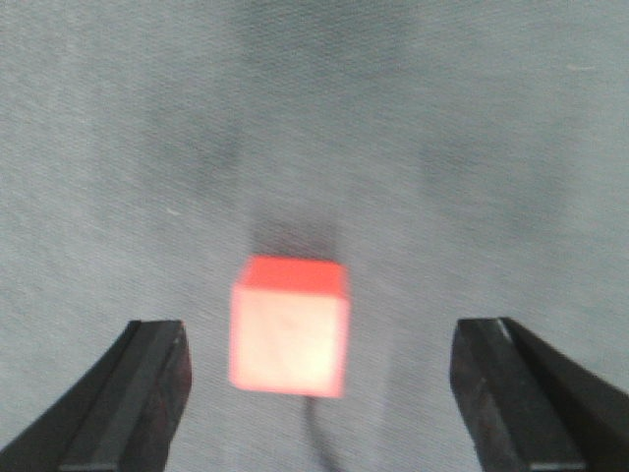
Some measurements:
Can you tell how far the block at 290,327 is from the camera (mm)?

146 millimetres

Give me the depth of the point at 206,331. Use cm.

18.7 centimetres

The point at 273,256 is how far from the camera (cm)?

18.0 centimetres

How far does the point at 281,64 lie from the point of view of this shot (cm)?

16.5 centimetres

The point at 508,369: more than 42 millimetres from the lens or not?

yes

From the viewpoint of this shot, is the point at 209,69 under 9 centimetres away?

no

